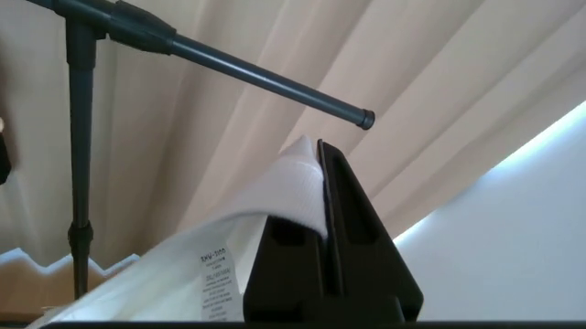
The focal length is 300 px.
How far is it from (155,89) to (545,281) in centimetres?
98.7

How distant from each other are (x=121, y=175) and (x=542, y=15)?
985 mm

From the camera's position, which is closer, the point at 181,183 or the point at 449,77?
the point at 449,77

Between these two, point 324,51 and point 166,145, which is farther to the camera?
point 166,145

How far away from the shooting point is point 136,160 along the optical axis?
2.547 feet

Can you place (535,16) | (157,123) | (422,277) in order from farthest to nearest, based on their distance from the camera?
1. (422,277)
2. (157,123)
3. (535,16)

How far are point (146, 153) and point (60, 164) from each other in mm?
226

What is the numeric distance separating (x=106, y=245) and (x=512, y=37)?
4.226 feet

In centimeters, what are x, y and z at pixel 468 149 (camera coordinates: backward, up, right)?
(-76.0, 3.6, 44.6)

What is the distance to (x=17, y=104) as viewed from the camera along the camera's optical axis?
2.010 ft

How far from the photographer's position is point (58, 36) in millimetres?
538

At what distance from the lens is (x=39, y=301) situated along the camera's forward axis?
39.61 inches

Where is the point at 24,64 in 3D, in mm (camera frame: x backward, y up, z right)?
(-563, 188, -509)

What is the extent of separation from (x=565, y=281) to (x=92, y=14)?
0.966 m

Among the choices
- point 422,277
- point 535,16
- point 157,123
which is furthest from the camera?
point 422,277

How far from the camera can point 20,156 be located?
2.301 ft

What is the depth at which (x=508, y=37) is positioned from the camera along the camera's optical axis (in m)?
0.533

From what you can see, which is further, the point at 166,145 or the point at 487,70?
the point at 166,145

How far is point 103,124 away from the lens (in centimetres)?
67.5

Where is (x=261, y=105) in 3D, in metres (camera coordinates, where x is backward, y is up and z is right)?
(-0.661, 0.128, -0.069)

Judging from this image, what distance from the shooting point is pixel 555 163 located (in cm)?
72.3

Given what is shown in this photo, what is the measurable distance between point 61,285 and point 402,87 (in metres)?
1.297

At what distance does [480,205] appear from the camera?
2.818 ft
